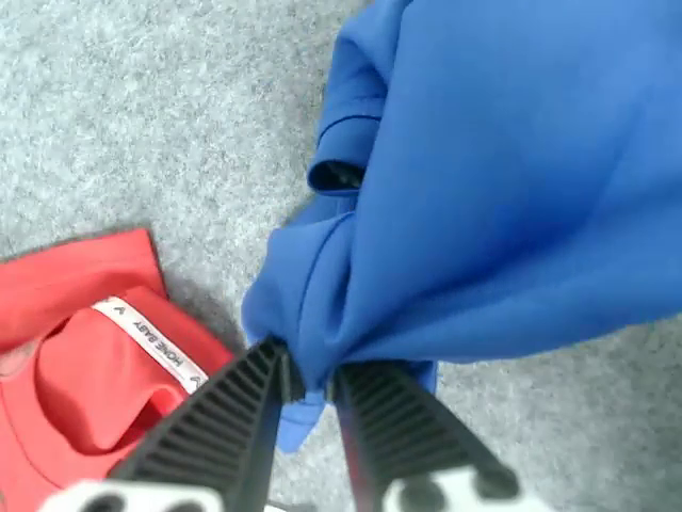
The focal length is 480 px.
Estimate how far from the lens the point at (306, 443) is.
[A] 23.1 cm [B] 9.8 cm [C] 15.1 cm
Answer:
[A] 23.1 cm
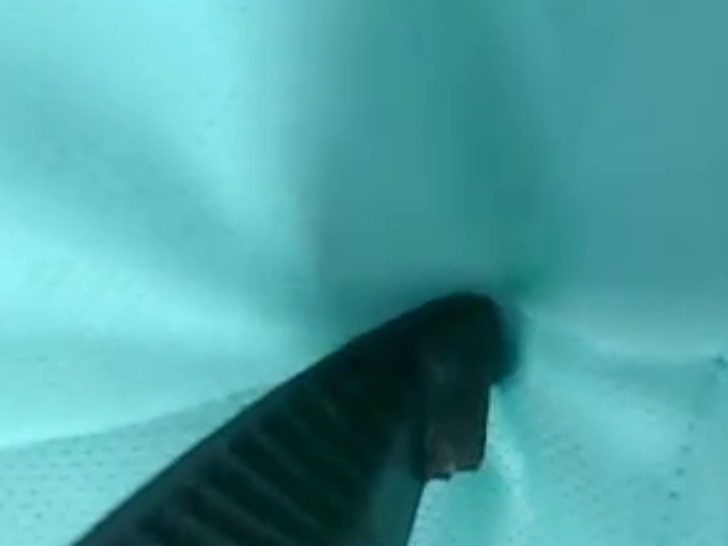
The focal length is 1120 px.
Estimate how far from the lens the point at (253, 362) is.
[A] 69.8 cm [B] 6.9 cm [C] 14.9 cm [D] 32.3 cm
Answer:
[C] 14.9 cm
